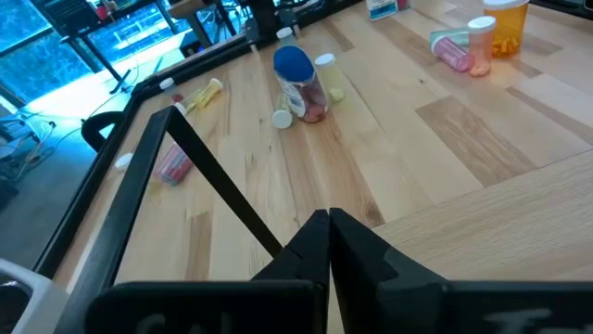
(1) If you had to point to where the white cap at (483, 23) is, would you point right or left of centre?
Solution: right
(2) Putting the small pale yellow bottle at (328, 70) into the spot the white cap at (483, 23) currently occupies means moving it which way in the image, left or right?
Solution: right
